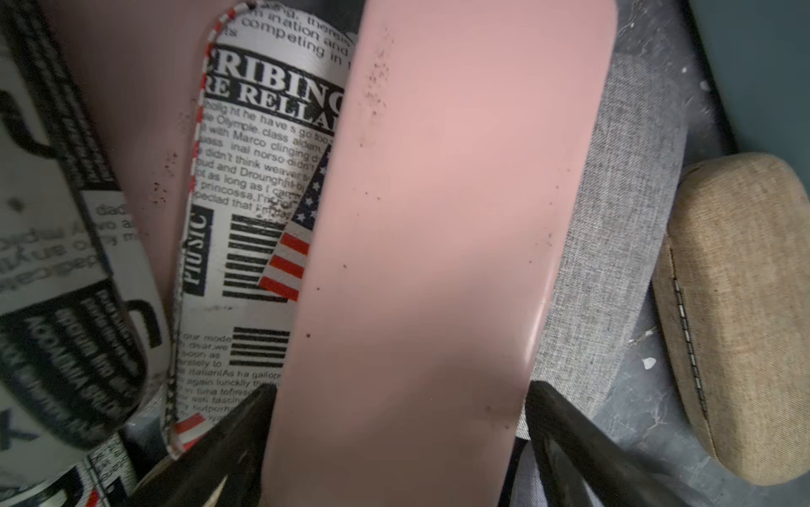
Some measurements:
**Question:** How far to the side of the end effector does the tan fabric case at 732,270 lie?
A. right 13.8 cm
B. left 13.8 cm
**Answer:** A

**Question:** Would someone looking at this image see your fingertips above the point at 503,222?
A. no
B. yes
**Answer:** A

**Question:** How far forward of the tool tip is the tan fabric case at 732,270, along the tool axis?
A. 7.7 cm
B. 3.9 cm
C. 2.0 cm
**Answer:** B

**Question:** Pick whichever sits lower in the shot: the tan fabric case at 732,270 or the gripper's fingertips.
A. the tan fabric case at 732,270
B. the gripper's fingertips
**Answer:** B

